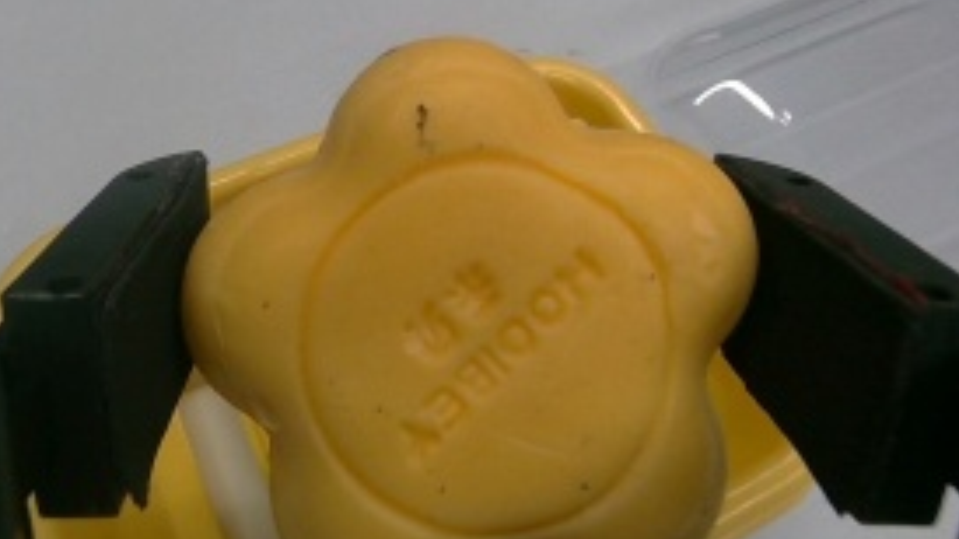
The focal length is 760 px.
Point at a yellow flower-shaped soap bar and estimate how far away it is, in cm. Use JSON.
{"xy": [467, 292], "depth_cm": 6.6}
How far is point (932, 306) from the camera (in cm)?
6.3
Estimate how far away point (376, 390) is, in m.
0.065
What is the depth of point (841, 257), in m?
0.070
